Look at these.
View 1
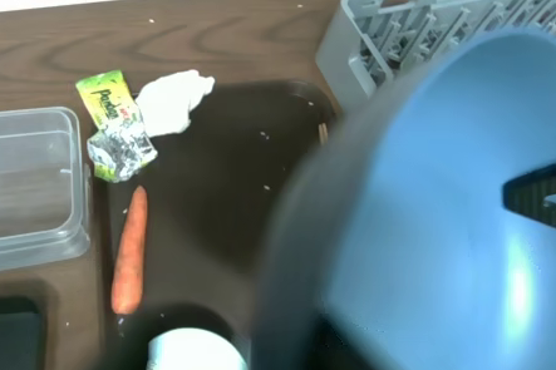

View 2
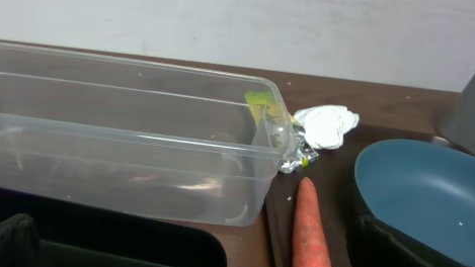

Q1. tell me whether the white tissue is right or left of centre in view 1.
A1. Left.

